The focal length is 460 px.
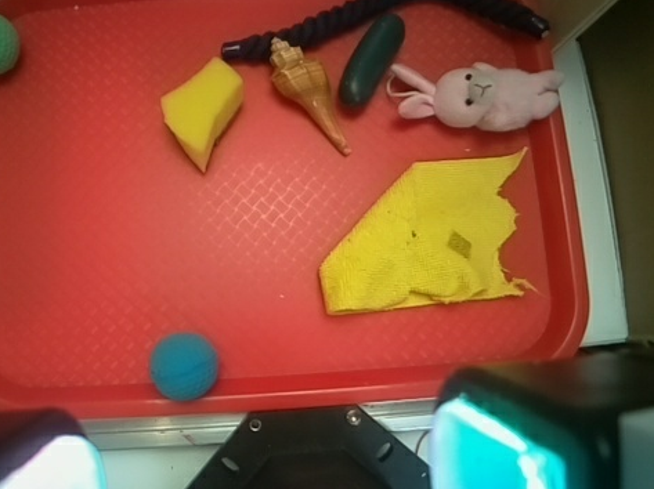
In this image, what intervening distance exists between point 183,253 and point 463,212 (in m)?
0.184

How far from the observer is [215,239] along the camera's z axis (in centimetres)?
29.2

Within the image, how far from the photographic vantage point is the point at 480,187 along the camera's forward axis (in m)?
0.315

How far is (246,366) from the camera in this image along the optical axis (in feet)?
0.927

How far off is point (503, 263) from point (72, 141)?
29.9cm

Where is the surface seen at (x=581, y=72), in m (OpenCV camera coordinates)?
(0.187, -0.127, 0.349)

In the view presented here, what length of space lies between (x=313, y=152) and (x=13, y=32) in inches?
8.50

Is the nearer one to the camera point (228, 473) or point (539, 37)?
point (228, 473)

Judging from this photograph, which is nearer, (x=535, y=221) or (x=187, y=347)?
(x=187, y=347)

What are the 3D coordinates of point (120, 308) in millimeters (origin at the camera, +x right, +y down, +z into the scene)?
(-131, 40, 277)

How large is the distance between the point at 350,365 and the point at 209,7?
263 mm

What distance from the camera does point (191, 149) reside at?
0.283 metres

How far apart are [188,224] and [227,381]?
0.104 metres

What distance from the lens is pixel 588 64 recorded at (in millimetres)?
347

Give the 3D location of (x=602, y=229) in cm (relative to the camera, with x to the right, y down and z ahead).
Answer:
(19.3, -1.0, 33.3)

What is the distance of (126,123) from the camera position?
0.967ft

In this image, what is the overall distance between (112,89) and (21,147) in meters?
0.073

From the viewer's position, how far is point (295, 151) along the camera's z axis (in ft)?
1.011

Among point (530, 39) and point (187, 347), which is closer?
point (187, 347)

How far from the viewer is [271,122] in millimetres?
309

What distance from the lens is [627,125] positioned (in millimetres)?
320
